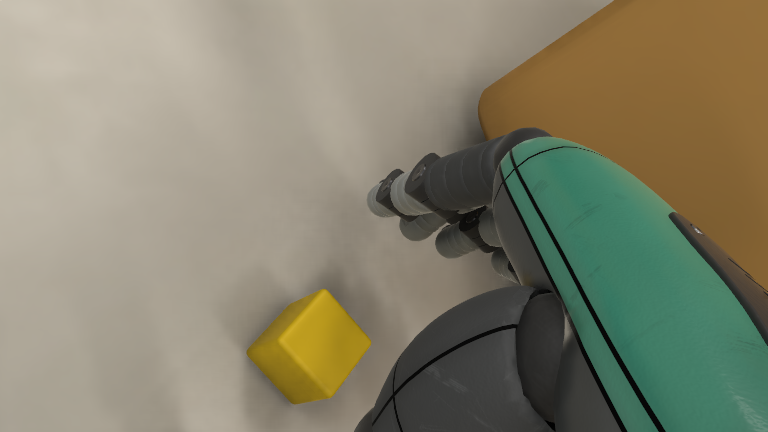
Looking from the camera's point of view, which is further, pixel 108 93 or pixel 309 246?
pixel 309 246

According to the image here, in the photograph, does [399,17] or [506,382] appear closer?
[506,382]

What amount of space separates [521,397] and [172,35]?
0.681 feet

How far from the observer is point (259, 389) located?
0.209 metres

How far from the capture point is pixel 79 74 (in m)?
0.208

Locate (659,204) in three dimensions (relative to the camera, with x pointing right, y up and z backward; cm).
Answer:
(5.3, 0.2, -11.2)

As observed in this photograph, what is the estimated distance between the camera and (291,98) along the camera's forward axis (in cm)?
26.3

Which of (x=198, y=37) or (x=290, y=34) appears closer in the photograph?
(x=198, y=37)

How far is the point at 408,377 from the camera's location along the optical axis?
0.108 m

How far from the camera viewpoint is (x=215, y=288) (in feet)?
0.695

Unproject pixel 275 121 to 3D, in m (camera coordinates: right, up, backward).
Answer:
(-0.048, 0.042, -0.254)

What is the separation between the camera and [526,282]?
109mm

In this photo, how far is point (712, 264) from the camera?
93mm

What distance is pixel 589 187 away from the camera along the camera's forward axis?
110mm

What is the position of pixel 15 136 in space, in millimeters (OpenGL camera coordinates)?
(-120, 26, -189)

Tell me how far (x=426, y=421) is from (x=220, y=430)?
0.117m

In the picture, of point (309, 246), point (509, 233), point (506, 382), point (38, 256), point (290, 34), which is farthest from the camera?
point (290, 34)

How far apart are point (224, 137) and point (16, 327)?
10.1cm

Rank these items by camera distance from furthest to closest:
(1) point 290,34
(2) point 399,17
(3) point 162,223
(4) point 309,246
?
(2) point 399,17
(1) point 290,34
(4) point 309,246
(3) point 162,223

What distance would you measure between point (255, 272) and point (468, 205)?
0.318 feet

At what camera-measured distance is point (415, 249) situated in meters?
0.278

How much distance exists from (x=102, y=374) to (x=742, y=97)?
241 mm

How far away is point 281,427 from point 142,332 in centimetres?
6.0
